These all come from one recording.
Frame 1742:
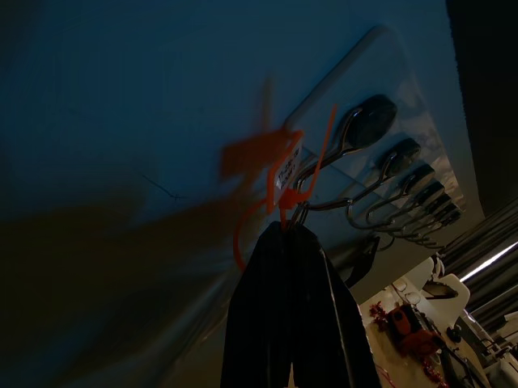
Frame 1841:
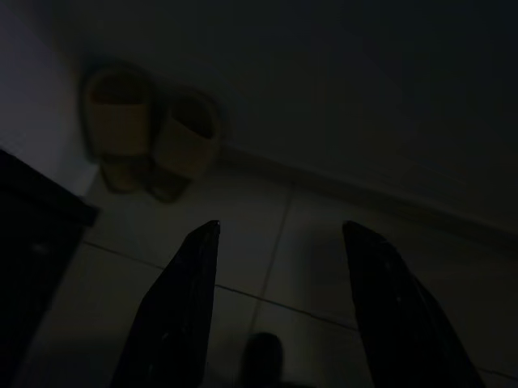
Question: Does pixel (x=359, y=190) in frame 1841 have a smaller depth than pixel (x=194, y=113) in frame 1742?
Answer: No.

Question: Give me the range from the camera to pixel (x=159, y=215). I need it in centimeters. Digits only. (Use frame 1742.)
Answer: 9.2

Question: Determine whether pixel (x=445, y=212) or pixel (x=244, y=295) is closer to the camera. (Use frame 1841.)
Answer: pixel (x=244, y=295)

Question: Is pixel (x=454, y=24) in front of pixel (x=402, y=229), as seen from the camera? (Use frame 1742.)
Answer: Yes.

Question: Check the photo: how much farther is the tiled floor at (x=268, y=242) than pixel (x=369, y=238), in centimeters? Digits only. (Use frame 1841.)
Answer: 64.8

